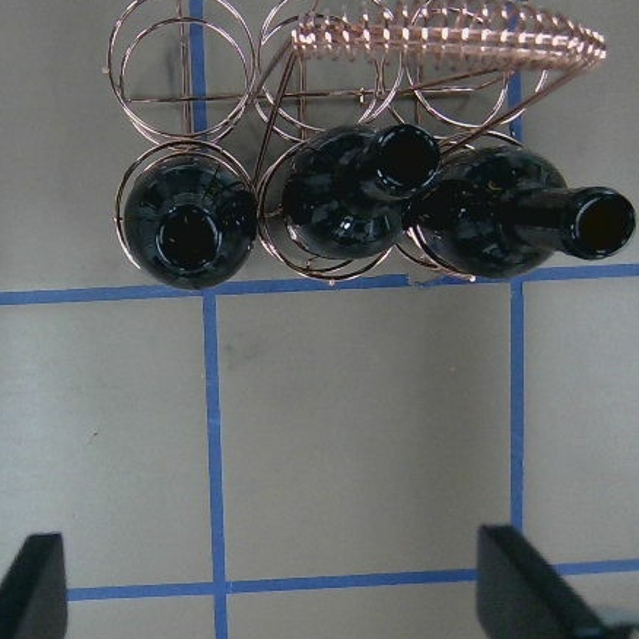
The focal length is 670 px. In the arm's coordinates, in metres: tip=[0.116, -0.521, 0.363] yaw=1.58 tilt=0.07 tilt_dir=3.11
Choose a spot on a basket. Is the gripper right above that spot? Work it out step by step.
Basket: at (447, 41)
Going straight down, the gripper lands at: (232, 358)
Error right in the picture ≈ 0.052 m
Error up in the picture ≈ 0.127 m
Picture right, in the arm's axes = (cos(yaw), sin(yaw)) = (cos(1.58), sin(1.58)) = (-0.009, 1.000)
Picture up, in the arm's axes = (-sin(yaw), cos(yaw)) = (-1.000, -0.009)
Move = error right × picture right + error up × picture up = 0.052 × (-0.009, 1.000) + 0.127 × (-1.000, -0.009) = (-0.127, 0.051) m
Target = tip + move = (0.116, -0.521) + (-0.127, 0.051) = (-0.011, -0.470) m
Length of the move = √((-0.127)² + 0.051²) = 0.137 m
Lined up (within 0.02 m)? 0.137 ≥ 0.02, so no
